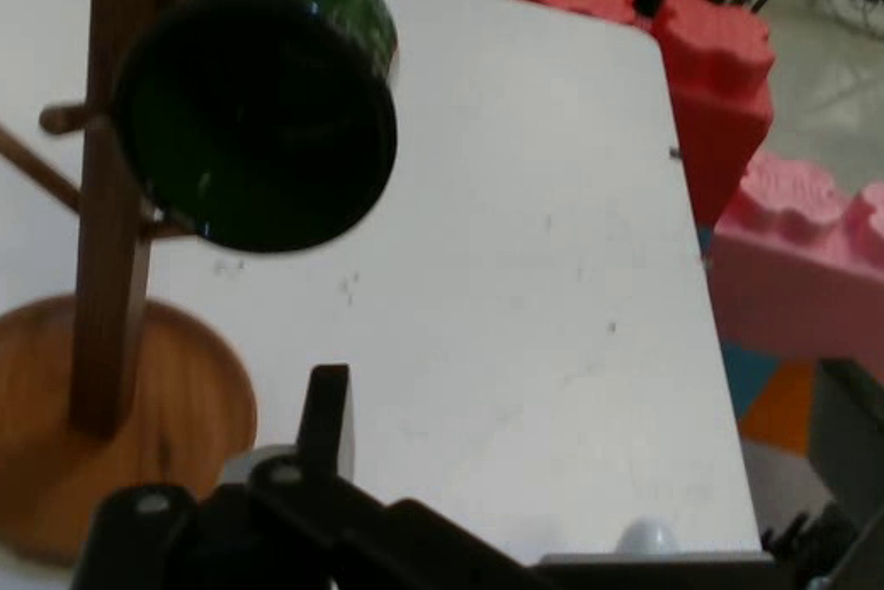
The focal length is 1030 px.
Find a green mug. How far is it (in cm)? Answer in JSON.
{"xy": [254, 113], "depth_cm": 38.7}
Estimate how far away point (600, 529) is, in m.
0.51
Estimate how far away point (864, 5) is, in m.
2.61
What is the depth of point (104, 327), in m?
0.43
